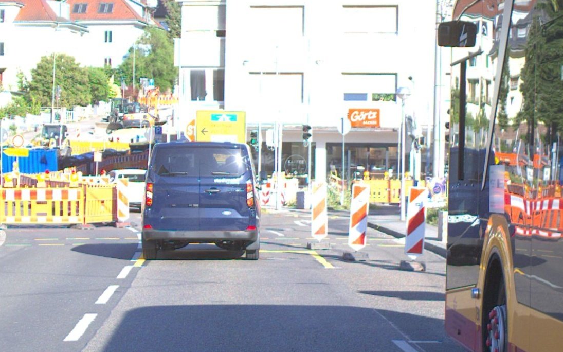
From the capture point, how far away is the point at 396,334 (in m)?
16.7

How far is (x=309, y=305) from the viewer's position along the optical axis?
65.0 ft

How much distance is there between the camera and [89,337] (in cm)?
1621

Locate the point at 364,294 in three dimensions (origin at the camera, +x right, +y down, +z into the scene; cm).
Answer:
(102, 144, 2158)

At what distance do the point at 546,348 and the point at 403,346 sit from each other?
5716mm

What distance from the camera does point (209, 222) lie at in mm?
28464

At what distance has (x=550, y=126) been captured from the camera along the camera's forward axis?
986cm

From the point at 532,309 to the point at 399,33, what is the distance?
6875 centimetres

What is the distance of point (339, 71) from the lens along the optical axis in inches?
3108

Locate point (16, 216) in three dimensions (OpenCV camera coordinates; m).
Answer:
(-6.73, 1.01, 44.59)

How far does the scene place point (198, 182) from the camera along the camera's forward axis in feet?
93.4

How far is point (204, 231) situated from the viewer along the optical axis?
1119 inches

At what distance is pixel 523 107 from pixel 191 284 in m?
11.8

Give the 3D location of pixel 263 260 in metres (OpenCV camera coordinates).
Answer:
(-0.29, 1.37, 28.95)

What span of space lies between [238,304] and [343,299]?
53.2 inches

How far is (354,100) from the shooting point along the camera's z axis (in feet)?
259
